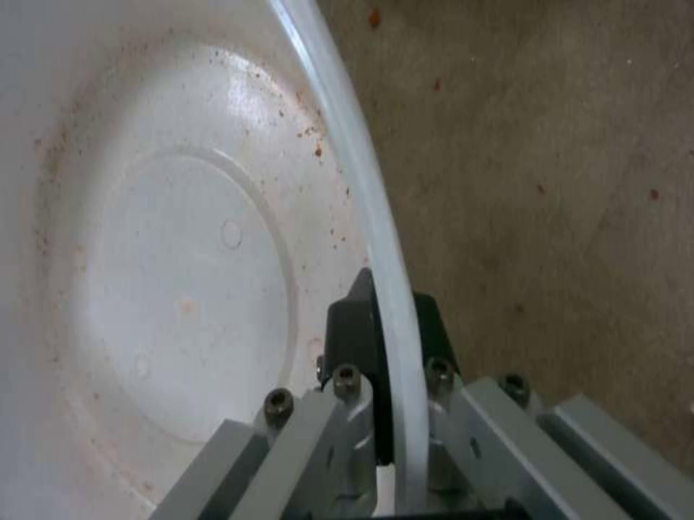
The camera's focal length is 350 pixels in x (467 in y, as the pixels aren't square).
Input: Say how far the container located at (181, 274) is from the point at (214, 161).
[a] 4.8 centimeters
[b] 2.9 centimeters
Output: [a] 4.8 centimeters
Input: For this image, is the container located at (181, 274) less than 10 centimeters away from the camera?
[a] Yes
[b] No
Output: [b] No
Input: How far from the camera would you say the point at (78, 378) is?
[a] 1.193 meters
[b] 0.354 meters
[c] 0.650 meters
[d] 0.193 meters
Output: [d] 0.193 meters
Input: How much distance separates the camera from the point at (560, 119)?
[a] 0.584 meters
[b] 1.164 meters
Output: [a] 0.584 meters
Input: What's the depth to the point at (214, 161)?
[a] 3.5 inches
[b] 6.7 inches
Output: [b] 6.7 inches
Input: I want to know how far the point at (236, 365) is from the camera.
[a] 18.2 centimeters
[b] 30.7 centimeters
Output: [a] 18.2 centimeters
